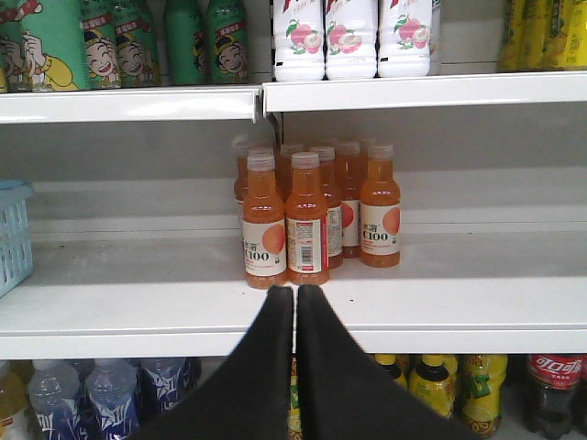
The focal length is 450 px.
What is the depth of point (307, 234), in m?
0.652
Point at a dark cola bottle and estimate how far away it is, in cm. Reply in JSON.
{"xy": [553, 373], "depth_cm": 71.8}
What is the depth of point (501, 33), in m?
0.774
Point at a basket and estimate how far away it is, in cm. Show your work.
Pixel: (15, 234)
Endpoints: (16, 181), (16, 285)
Apparent size = 285 - 181 = 104 px
True size ~ 16.1 cm
Depth = focal length * true size / apparent size = 450 * 16.1 / 104 = 69.7 cm
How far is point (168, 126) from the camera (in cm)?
83.6
